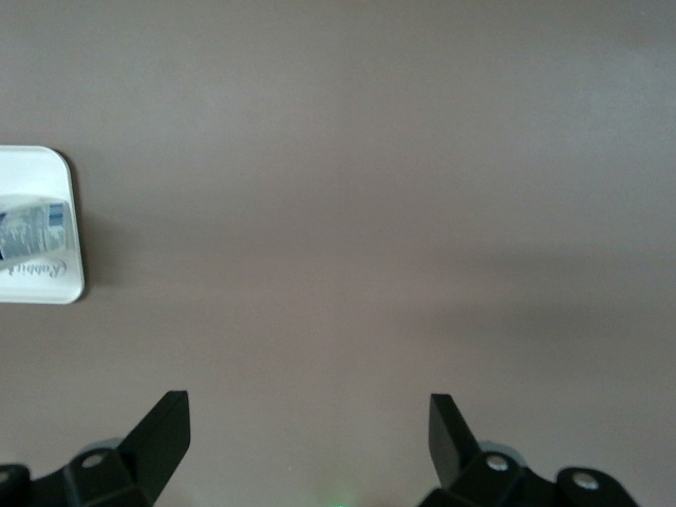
### What distance separates point (165,303) from the camera?
It's about 591 mm away.

### the depth at point (76,333)?
About 609 mm from the camera.

### Determine the distance from point (112,182) to point (472,300).
~521 mm

### Tell me if the milk near (32,233) is beyond 300 mm from the camera. True or false?
True

### Please report the distance between the lens and point (175,369).
615 mm.

### What's the depth to point (112,182)?
About 554 mm from the camera.

